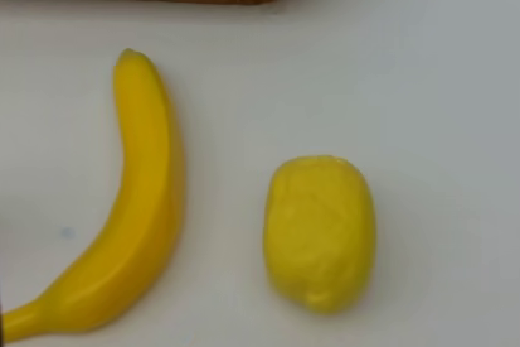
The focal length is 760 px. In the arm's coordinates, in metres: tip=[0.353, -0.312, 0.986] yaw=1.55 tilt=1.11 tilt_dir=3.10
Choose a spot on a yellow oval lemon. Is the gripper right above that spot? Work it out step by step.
Yellow oval lemon: pixel (320, 212)
Spot straight below the gripper: below the image
Gap right in the image ~ 0.024 m
Gap up in the image ~ 0.145 m
Image right, in the arm's axes = (cos(yaw), sin(yaw)) = (cos(1.55), sin(1.55)) = (0.021, 1.000)
Image up, in the arm's axes = (-sin(yaw), cos(yaw)) = (-1.000, 0.021)
Move = gap right * image right + gap up * image up = 0.024 * (0.021, 1.000) + 0.145 * (-1.000, 0.021) = (-0.144, 0.027) m
Target = tip + move = (0.353, -0.312) + (-0.144, 0.027) = (0.209, -0.285) m
Distance to move = sqrt((-0.144)**2 + 0.027**2) = 0.147 m
Lined up (within 0.02 m)? 0.147 >= 0.02, so no
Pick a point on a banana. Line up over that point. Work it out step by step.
Banana: pixel (124, 261)
Spot straight below the gripper: below the image
Gap right in the image ~ -0.074 m
Gap up in the image ~ 0.132 m
Image right, in the arm's axes = (cos(yaw), sin(yaw)) = (cos(1.55), sin(1.55)) = (0.021, 1.000)
Image up, in the arm's axes = (-sin(yaw), cos(yaw)) = (-1.000, 0.021)
Move = gap right * image right + gap up * image up = -0.074 * (0.021, 1.000) + 0.132 * (-1.000, 0.021) = (-0.134, -0.071) m
Target = tip + move = (0.353, -0.312) + (-0.134, -0.071) = (0.219, -0.383) m
Distance to move = sqrt((-0.134)**2 + (-0.071)**2) = 0.152 m
Lined up before the move (within 0.02 m)? 0.152 >= 0.02, so no
